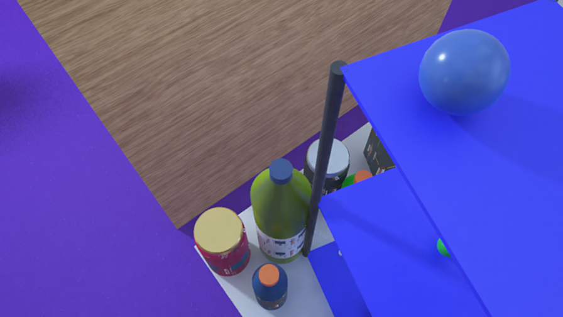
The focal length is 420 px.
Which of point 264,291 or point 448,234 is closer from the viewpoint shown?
point 448,234

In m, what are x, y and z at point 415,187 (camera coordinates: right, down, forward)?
(0.088, 0.019, 0.276)

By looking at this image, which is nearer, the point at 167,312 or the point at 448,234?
the point at 448,234

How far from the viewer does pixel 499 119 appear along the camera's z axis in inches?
11.81

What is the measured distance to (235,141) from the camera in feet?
4.453

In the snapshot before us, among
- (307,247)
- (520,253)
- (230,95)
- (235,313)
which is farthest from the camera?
(235,313)

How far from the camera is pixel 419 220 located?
54.2 centimetres

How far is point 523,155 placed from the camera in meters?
0.287

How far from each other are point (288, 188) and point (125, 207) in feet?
4.000

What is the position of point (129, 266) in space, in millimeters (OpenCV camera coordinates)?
(-539, 385, 1495)

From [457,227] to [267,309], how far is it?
1.796 ft

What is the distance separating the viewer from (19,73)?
1901mm

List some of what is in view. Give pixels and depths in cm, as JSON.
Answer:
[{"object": "ball", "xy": [464, 72], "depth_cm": 25.7}, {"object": "bottle", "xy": [270, 286], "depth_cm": 63.0}, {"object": "jar", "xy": [222, 241], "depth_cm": 65.1}]

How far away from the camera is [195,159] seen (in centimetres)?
127.8

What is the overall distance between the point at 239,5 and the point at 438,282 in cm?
69.6

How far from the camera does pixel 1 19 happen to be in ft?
6.753

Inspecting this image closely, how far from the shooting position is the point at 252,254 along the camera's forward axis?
0.794 meters

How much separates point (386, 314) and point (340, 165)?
11.43 inches
